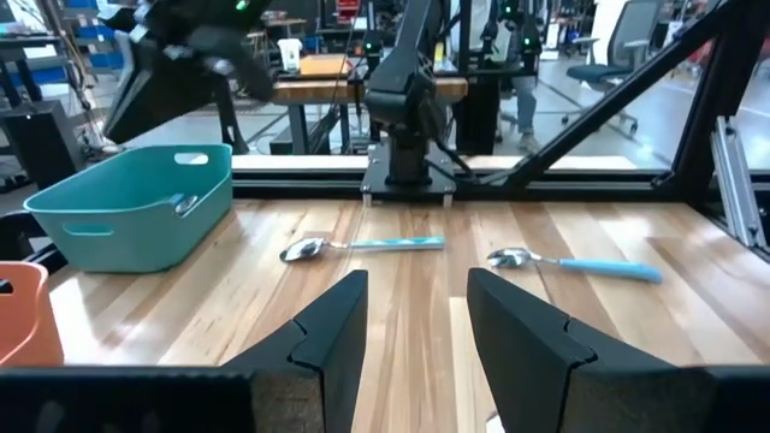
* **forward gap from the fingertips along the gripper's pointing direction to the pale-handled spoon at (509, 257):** 26.0 cm
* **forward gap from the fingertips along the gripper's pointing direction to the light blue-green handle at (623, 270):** 23.2 cm
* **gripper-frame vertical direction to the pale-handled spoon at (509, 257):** down
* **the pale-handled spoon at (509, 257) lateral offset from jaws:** right 11.2 cm
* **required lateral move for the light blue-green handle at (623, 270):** right
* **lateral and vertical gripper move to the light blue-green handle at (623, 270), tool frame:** right 21.2 cm, down 11.4 cm
